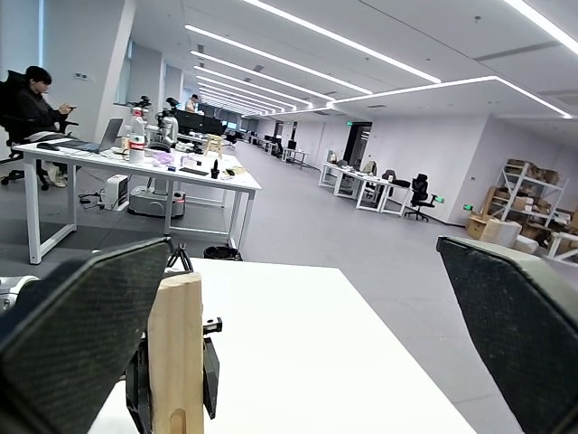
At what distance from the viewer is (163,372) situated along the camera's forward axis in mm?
196

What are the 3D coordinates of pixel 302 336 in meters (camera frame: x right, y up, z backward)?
(0.003, -0.225, -0.574)

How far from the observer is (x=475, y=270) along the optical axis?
0.076m

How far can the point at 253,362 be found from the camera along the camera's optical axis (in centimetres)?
48.2

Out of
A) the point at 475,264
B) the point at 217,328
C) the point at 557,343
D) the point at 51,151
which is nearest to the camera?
the point at 557,343

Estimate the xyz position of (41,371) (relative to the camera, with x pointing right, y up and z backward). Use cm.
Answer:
(-4.5, -2.4, -4.7)

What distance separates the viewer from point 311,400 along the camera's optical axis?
0.435 m

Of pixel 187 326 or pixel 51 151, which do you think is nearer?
pixel 187 326

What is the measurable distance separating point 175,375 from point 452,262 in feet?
0.669

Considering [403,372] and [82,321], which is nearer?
[82,321]

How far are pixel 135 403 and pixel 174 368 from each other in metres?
0.032

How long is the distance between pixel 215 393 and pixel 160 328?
6.8 centimetres

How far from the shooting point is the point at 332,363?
0.521 meters

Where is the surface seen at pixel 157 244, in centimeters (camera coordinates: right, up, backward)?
(-4.5, -0.5, -8.6)

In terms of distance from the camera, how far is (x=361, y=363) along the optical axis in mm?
541

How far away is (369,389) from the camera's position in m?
0.483

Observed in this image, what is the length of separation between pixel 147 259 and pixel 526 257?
10.0 cm

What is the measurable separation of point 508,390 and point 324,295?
0.710 m

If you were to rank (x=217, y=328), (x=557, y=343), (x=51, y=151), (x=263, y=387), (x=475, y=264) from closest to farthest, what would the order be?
1. (x=557, y=343)
2. (x=475, y=264)
3. (x=217, y=328)
4. (x=263, y=387)
5. (x=51, y=151)

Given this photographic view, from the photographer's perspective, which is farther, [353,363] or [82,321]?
[353,363]

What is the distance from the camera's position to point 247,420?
383 millimetres

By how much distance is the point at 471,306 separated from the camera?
78 mm

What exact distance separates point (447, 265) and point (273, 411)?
0.412 meters
